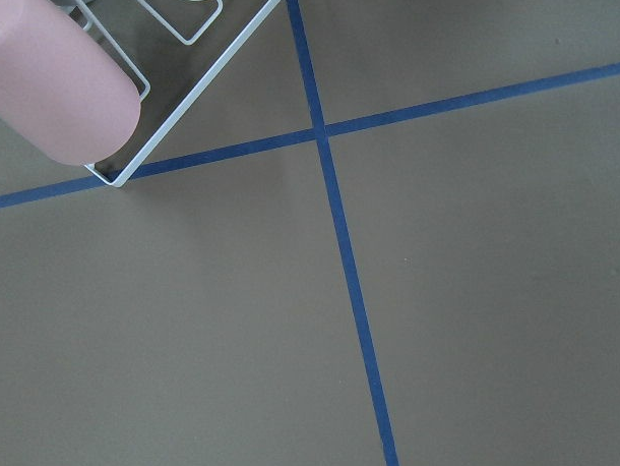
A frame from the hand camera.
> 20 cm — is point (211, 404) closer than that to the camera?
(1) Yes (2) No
2
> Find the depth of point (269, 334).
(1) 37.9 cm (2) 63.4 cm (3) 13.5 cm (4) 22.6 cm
1
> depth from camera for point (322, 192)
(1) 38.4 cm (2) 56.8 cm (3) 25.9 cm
1
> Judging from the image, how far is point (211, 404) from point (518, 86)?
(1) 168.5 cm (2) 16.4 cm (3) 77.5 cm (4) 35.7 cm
4
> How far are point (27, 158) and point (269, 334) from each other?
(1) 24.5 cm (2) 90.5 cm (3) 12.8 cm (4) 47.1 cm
1
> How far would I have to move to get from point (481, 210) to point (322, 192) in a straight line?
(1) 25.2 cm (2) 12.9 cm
2
